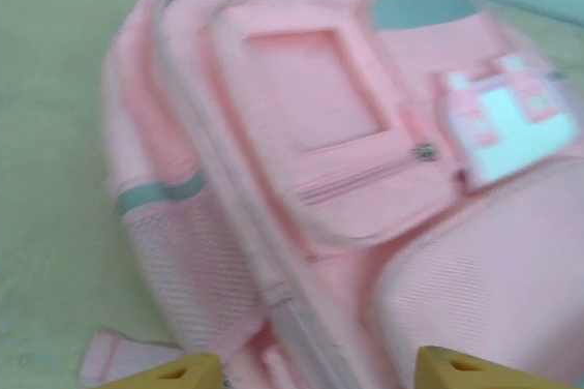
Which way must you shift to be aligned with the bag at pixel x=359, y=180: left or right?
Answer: right
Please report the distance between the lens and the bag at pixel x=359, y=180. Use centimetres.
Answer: 20.6
